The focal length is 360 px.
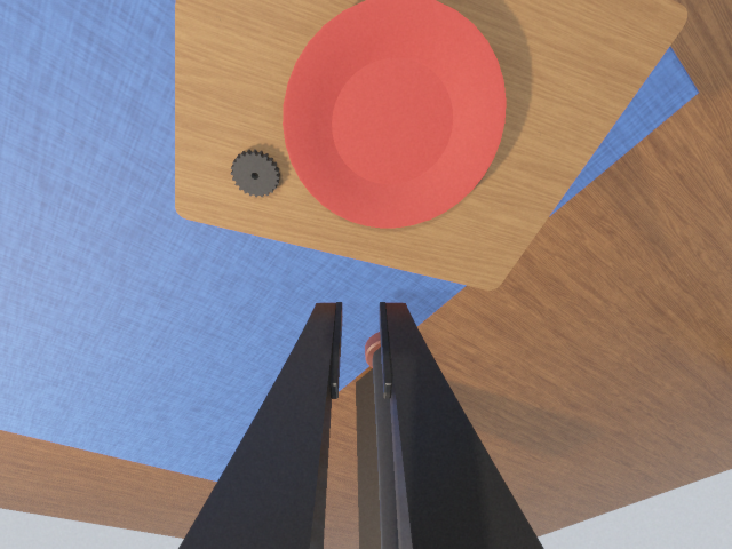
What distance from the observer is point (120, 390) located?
654mm

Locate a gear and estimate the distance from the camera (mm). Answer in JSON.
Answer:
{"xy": [259, 166], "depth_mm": 396}

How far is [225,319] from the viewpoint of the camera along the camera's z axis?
1.823 feet

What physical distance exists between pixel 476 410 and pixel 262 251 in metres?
2.314

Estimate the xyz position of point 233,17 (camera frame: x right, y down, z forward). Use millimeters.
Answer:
(-117, -228, 323)

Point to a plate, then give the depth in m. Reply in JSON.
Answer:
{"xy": [394, 112], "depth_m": 0.375}

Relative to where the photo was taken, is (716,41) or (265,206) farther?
(716,41)

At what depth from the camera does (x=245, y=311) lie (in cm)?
54.7

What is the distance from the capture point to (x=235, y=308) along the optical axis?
0.542m

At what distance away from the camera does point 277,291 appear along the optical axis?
0.524 metres

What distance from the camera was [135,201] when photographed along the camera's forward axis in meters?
0.430

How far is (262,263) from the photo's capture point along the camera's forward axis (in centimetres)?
49.3

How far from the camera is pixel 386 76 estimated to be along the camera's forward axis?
1.159ft

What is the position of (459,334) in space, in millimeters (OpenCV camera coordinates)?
(497, 320, 1941)

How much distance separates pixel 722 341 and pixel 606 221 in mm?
1295

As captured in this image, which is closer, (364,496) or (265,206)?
(265,206)

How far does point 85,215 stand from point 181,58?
0.761ft

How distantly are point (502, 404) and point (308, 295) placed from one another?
7.379 feet

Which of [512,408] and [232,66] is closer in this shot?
[232,66]
